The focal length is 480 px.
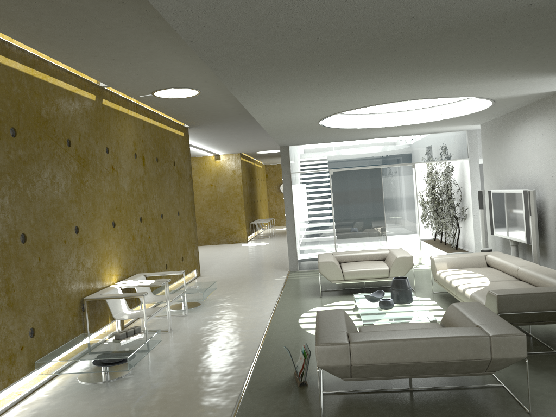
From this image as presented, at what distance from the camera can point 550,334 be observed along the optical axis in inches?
197

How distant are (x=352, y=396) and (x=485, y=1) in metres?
3.00

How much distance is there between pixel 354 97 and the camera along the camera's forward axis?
17.8 ft

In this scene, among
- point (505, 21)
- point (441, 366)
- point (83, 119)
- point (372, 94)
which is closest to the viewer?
point (505, 21)

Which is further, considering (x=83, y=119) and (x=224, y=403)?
(x=83, y=119)

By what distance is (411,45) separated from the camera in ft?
11.7

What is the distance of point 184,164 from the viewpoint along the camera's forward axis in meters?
10.2

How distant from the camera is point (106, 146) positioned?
21.3 ft

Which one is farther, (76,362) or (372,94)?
(372,94)

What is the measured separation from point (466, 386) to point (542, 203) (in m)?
3.98

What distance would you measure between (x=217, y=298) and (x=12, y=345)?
13.4 ft

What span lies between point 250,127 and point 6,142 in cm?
725

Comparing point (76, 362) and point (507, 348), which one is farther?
point (76, 362)

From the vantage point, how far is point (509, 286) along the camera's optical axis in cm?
548

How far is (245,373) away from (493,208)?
18.2ft

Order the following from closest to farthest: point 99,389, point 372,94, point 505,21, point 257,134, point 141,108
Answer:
point 505,21
point 99,389
point 372,94
point 141,108
point 257,134

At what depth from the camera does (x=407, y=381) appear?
4.10m

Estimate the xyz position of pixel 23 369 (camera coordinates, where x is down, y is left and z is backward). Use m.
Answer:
(1.47, 2.32, -4.40)

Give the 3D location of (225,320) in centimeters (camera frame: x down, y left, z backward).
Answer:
(155, 73, -667)

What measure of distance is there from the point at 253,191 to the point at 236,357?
1545 centimetres

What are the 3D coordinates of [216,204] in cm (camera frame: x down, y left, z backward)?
(-13, 227, -1775)

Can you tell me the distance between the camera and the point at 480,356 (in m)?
3.38

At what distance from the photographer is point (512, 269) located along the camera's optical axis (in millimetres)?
5992
